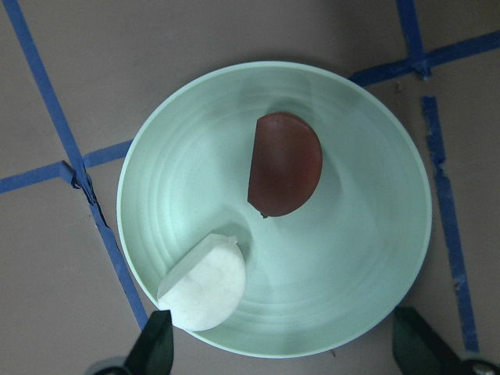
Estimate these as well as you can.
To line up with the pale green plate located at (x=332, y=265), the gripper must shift right.
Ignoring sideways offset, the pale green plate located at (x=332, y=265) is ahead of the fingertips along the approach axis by 10 cm.
